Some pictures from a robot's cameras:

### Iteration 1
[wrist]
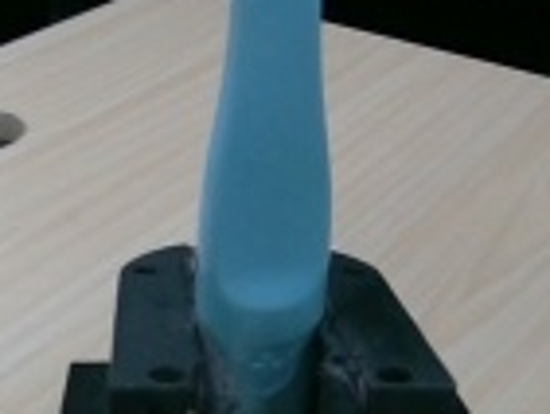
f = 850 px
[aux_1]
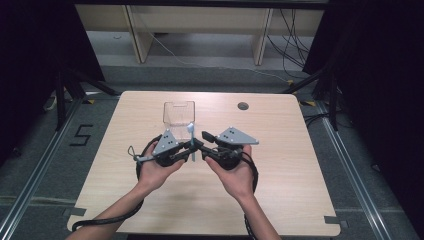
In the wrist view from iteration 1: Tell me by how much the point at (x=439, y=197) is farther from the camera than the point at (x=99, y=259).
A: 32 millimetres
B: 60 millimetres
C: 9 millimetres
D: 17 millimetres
B

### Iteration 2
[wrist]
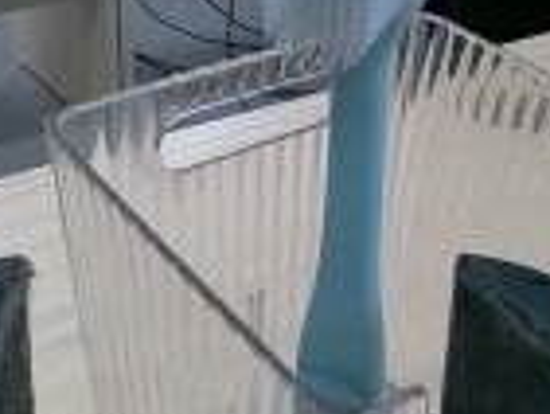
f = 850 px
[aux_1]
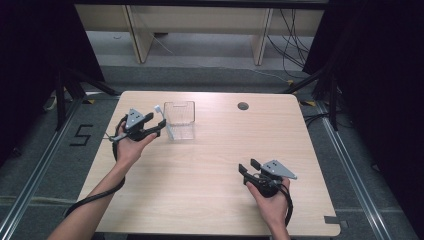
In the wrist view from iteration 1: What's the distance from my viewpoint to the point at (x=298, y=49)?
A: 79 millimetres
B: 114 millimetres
A
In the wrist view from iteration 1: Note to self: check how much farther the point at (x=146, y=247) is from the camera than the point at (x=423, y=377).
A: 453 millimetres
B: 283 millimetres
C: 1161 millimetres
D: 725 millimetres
B
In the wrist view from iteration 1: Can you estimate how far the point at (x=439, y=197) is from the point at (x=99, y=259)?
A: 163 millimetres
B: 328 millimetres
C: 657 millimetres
A
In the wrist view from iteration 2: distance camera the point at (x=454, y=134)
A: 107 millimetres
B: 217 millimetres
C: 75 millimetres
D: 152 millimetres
B
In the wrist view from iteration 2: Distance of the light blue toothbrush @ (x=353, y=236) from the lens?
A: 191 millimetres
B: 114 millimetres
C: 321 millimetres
B
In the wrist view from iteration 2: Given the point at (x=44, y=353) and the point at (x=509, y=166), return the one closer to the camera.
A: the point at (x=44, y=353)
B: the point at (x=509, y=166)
B
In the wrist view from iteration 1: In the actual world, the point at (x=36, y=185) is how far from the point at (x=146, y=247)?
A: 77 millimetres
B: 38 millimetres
A
